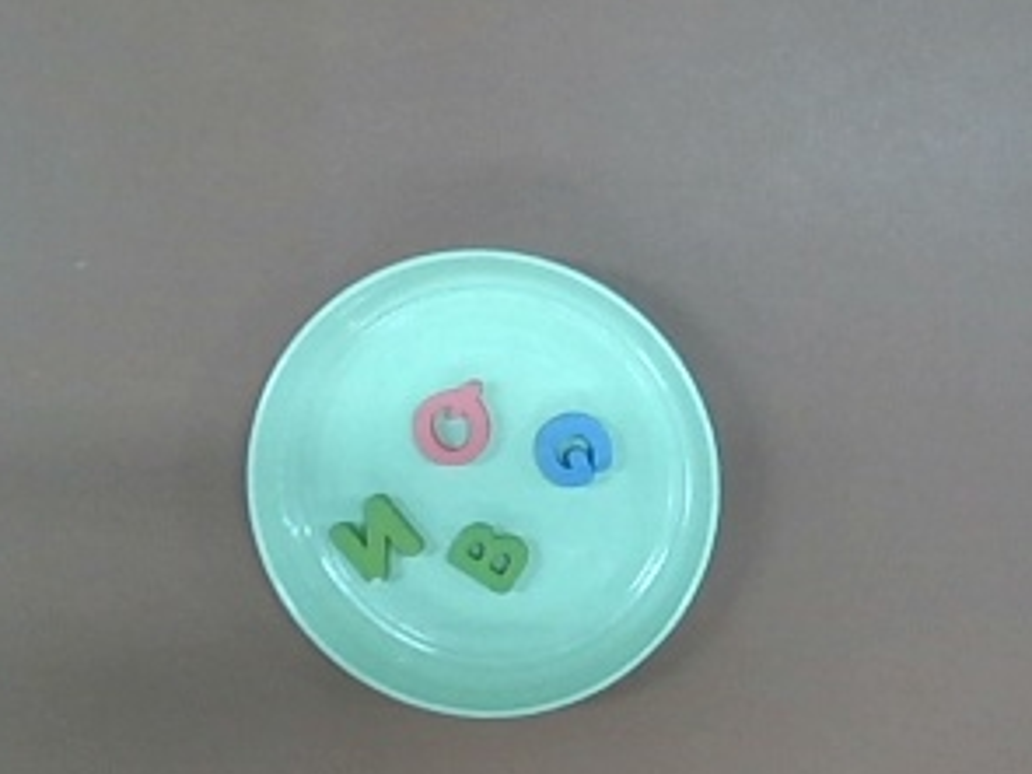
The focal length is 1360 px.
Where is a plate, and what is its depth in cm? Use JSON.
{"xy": [484, 460], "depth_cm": 58.7}
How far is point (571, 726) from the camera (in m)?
0.613
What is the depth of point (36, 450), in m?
0.589
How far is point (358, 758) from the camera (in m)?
0.616
